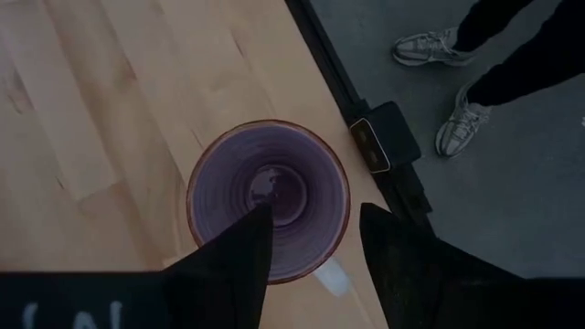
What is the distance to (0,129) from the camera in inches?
10.10

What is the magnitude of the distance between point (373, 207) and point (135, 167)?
0.227 metres

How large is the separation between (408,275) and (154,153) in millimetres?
242

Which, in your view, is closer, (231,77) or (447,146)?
(231,77)

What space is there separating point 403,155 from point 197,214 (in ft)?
0.467

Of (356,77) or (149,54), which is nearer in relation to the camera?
(149,54)

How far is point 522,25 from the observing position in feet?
3.715

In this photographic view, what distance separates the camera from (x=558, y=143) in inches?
43.50

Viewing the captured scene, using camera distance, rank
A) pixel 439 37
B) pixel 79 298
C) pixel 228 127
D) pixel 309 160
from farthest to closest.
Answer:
pixel 439 37
pixel 228 127
pixel 309 160
pixel 79 298

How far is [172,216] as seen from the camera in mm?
255

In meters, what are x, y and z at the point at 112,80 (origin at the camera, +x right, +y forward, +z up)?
(-0.162, 0.261, 0.077)

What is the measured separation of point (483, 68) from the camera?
1.123 m

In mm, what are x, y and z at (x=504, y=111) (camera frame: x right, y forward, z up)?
(791, 1106, 209)

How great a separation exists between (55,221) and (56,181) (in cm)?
3.5

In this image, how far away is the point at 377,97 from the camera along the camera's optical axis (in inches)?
43.54

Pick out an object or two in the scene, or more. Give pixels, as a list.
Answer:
- purple mug (269,197)

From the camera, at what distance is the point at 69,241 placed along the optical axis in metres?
0.252

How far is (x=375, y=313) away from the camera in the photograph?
0.252 meters
